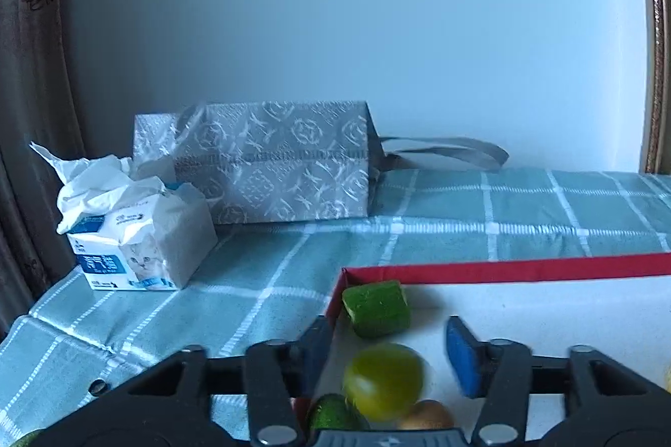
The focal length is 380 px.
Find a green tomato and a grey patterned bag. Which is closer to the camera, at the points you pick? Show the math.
Green tomato: pixel (382, 381), depth: about 16.6 cm
Grey patterned bag: pixel (268, 161), depth: about 37.9 cm
Depths: 16.6 < 37.9
Answer: green tomato
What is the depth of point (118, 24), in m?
0.595
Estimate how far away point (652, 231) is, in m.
0.323
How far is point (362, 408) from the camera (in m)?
0.166
